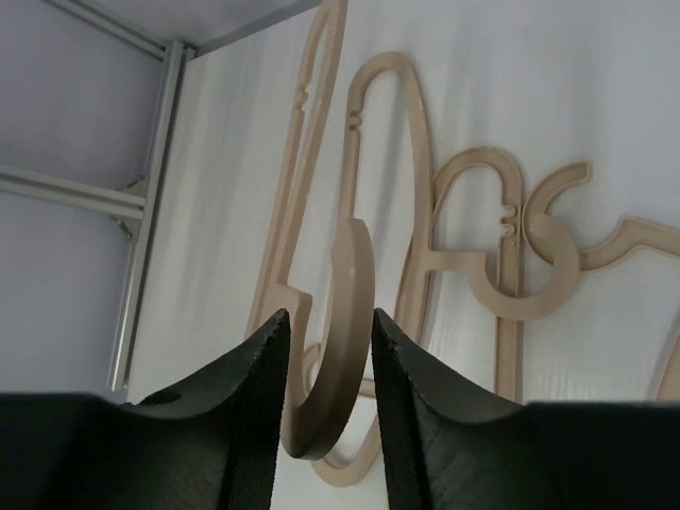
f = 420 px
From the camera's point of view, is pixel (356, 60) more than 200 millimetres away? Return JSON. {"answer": true}
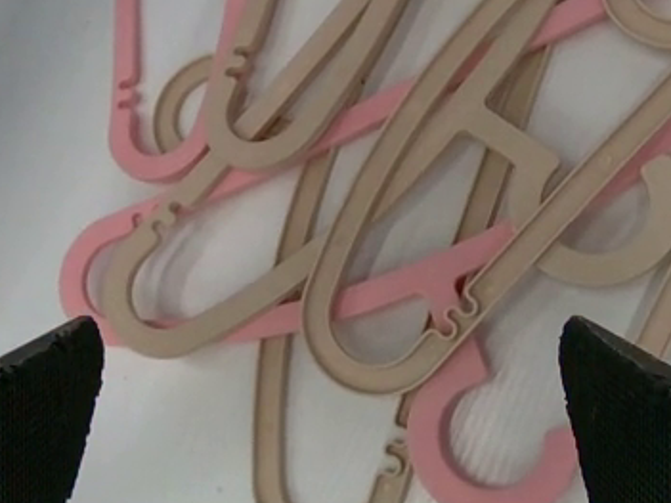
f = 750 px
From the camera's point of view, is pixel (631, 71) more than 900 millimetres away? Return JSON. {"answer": false}
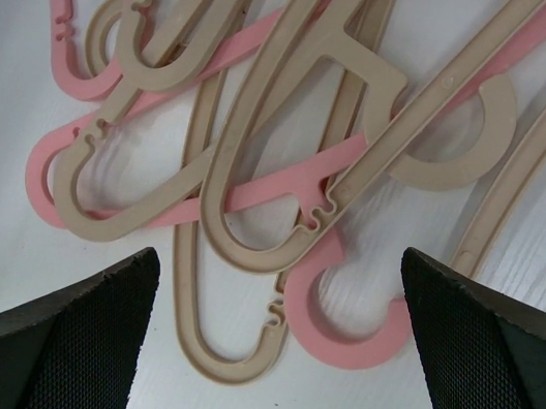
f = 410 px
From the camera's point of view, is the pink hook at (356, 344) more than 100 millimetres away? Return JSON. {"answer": true}
